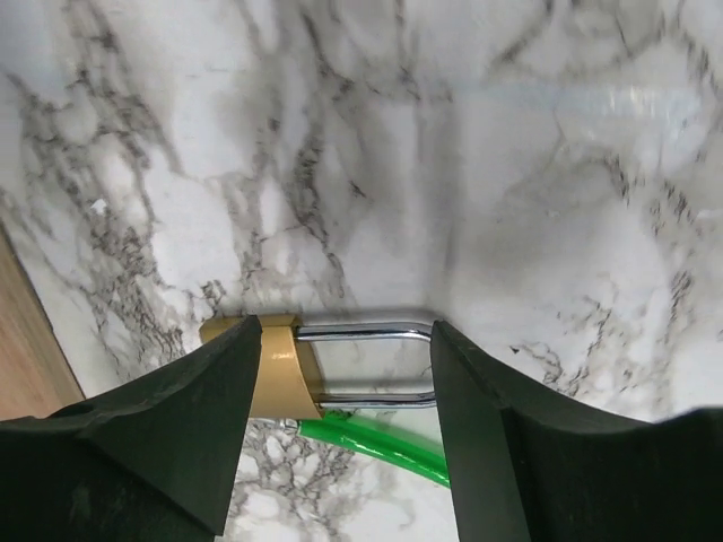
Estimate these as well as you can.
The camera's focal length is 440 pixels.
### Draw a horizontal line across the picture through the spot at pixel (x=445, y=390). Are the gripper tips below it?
no

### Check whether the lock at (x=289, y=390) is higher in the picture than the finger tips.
no

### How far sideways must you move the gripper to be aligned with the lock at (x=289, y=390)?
28 millimeters to the left

